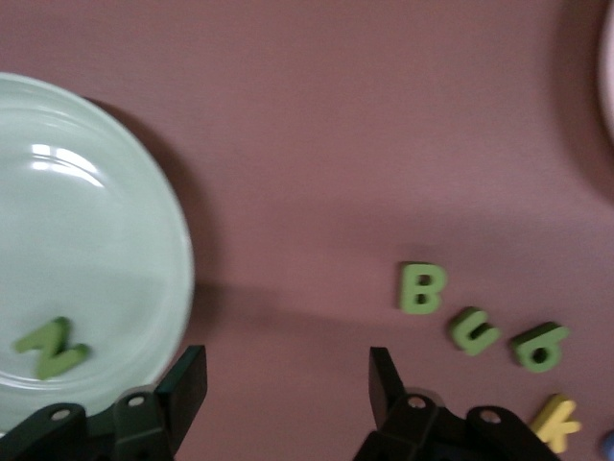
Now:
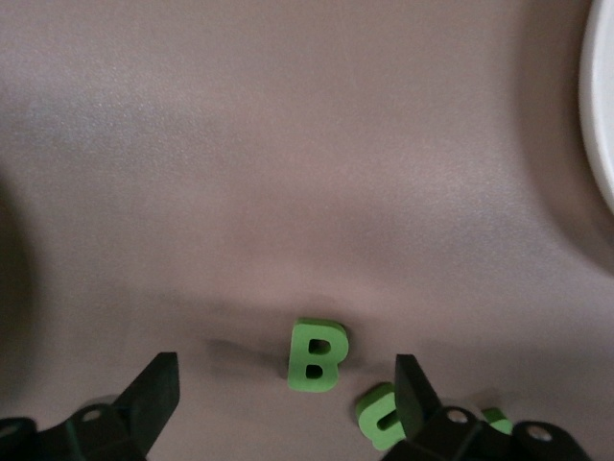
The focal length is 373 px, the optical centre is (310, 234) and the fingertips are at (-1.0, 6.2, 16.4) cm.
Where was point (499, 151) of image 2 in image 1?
[543, 130]
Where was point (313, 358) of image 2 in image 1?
[420, 289]
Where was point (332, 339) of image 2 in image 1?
[435, 273]
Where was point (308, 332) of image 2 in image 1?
[416, 270]
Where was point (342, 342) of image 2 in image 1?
[442, 275]
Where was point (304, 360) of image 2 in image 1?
[414, 291]
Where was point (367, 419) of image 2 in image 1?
[462, 331]
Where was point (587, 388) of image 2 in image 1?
out of view
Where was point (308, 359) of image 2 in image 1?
[417, 290]
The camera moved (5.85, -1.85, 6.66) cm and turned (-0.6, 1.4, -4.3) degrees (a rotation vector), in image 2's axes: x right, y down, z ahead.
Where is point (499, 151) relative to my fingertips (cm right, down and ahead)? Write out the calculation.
In image 1: (543, 130)
Lens distortion: small, but the parallax is too slight for a reliable depth
Estimated depth ~ 15.6 cm
Right of the camera = (x - centre x) * depth / focal length = (499 - 310) * 15.6 / 373 = 7.9 cm
Down from the camera = (y - centre y) * depth / focal length = (151 - 234) * 15.6 / 373 = -3.5 cm
From the fingertips = (right, down, depth) - fingertips = (7.9, -3.5, 15.6) - (-1.0, 6.2, 16.4) = (8.9, -9.7, -0.8) cm
Between the fingers? no
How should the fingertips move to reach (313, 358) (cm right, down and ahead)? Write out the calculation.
In image 1: (420, 289)
Lens distortion: small
Without the rotation = (420, 289) rotated by (0.6, -1.4, 4.3) degrees = (406, 292)
Shift in x = 406 - 313 = 93 px
Pixels from centre = 406 - 310 = 96 px
Depth = (focal length * move right - pixels from centre * move ahead) / shift = (373 * 5.85 - 96 * 6.66) / 93 = (2182.05 - 639.36) / 93 = 1542.69 / 93 = 16.6 cm
Right of the camera = (x - centre x) * depth / focal length = (313 - 310) * 16.6 / 373 = 0.1 cm
Down from the camera = (y - centre y) * depth / focal length = (358 - 234) * 16.6 / 373 = 5.5 cm
From the fingertips = (right, down, depth) - fingertips = (0.1, 5.5, 16.6) - (-1.0, 6.2, 16.4) = (1.1, -0.7, 0.2) cm
Between the fingers? yes
